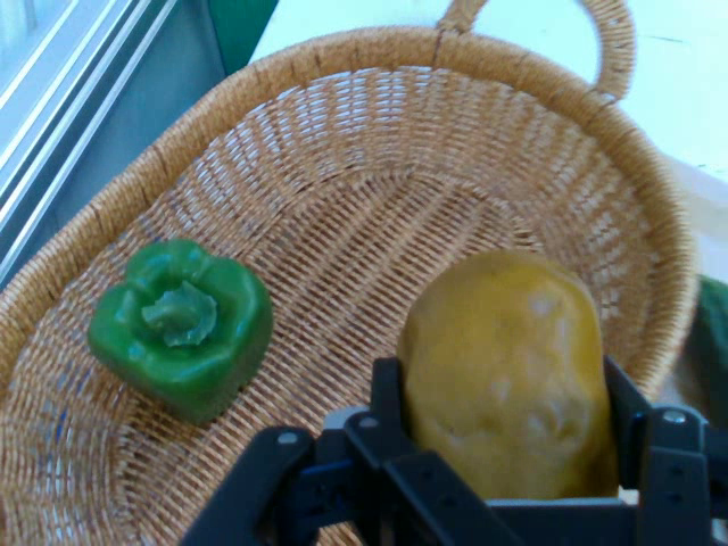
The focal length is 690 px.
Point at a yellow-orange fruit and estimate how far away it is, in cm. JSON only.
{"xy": [505, 387], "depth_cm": 14.6}
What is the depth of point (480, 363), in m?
0.150
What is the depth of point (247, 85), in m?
0.369
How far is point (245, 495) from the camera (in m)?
0.112
